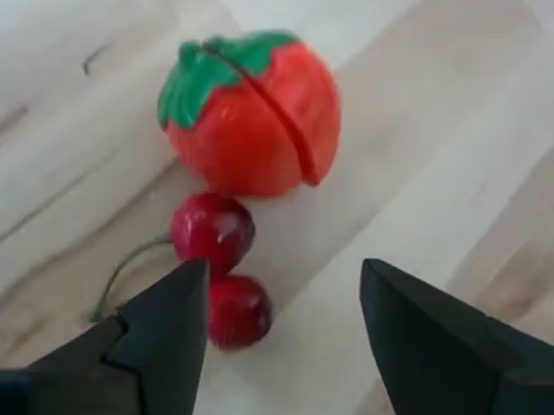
1. Estimate depth: the point at (384, 380).
~9.5 cm
2. I want to know how far the point at (160, 202) is from the camera.
~13.3 cm
3. Where along the depth axis is the point at (291, 401), counting from the camera?
~13.7 cm
